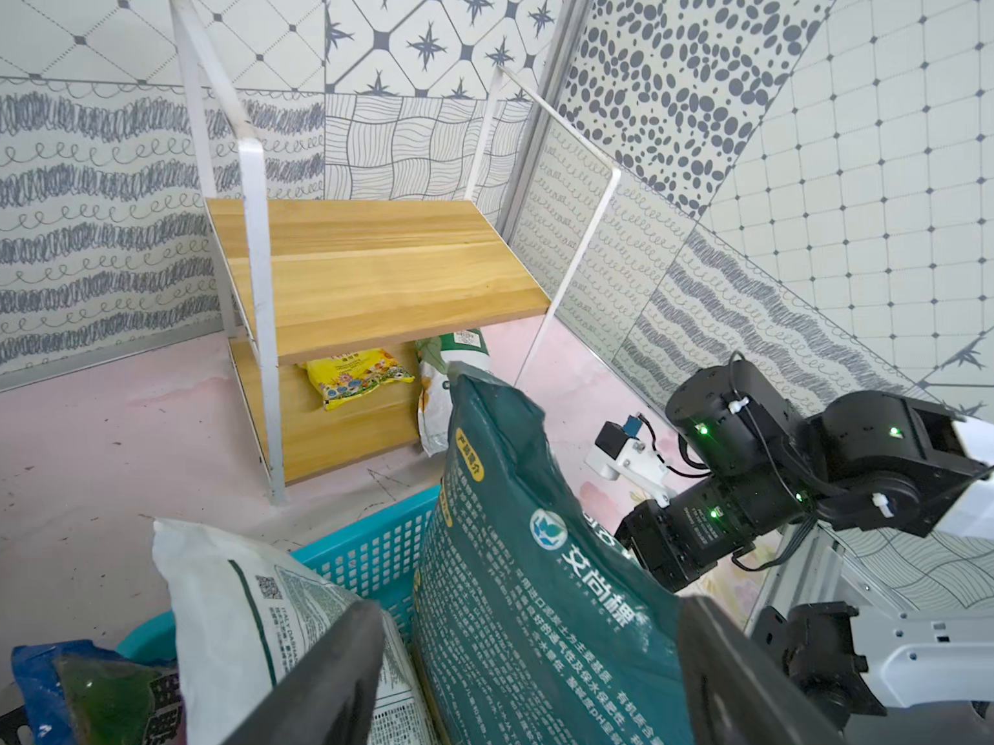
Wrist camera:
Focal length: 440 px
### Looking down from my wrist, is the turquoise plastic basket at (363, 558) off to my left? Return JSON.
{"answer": true}

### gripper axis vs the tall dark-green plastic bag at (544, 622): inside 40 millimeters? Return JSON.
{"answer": false}

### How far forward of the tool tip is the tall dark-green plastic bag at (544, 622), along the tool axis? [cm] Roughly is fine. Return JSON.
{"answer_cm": 6}

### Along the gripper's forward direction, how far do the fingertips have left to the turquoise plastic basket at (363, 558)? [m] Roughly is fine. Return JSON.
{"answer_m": 0.21}

